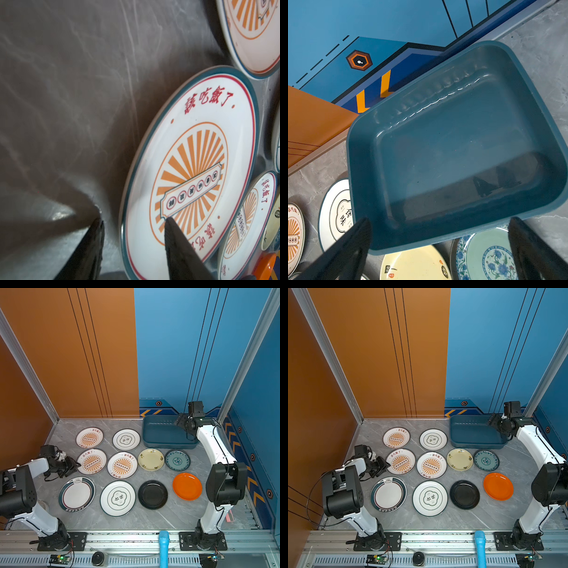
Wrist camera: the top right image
What left-right shift would put the TCP in line with the cream plate at (414,264)?
Answer: Measured left/right from the fingertips, the cream plate at (414,264) sits 2 inches to the left.
Along the tool's pointing axis, how far past the tip is the cream plate at (414,264)?
Answer: The along-axis distance from the fingertips to the cream plate at (414,264) works out to 4 inches.
Up or down, going by the wrist camera, to point the end effector at the cream plate at (414,264)?
Answer: To line up on the cream plate at (414,264), the camera view shows the gripper should go down.
Camera view: the plastic bin at (351,169) left or right of the gripper?
Answer: To bring the tool in line with the plastic bin at (351,169), nudge it left.
Find the gripper-frame vertical offset from the pointing axis to the teal-patterned plate at (486,256).
Answer: Aligning the fingers with the teal-patterned plate at (486,256), as seen in the wrist camera, takes a vertical move of 8 inches down.
Depth reading at the teal-patterned plate at (486,256)?
Answer: Relative to the camera, the teal-patterned plate at (486,256) sits at a depth of 10 inches.
